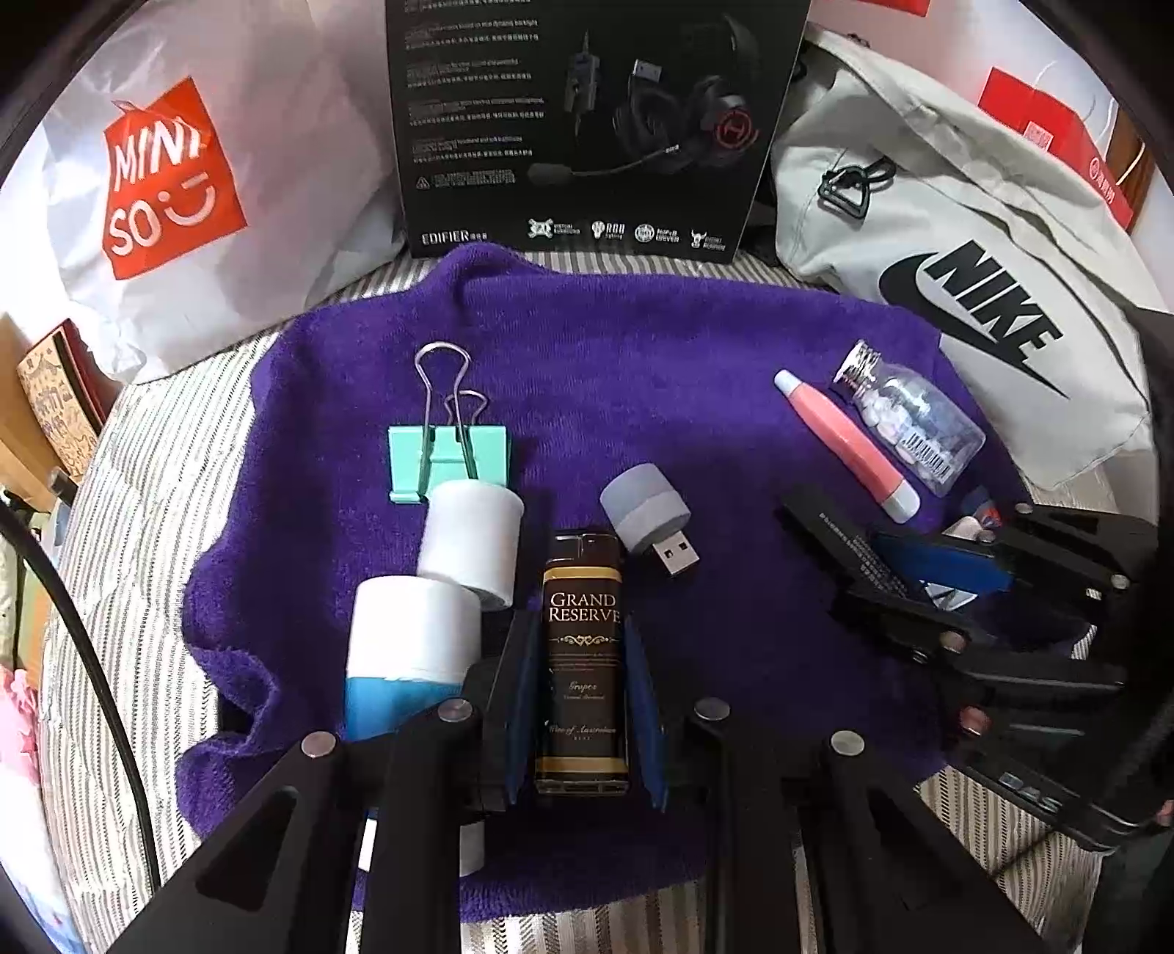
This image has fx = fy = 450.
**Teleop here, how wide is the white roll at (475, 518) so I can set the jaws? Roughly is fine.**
Side to side, the width of the white roll at (475, 518) is about 0.03 m.

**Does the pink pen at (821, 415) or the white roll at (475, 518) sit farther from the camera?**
Comparing the white roll at (475, 518) and the pink pen at (821, 415), the more distant object is the pink pen.

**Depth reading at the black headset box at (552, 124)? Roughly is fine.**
The estimated depth of the black headset box at (552, 124) from the camera is 0.17 m.

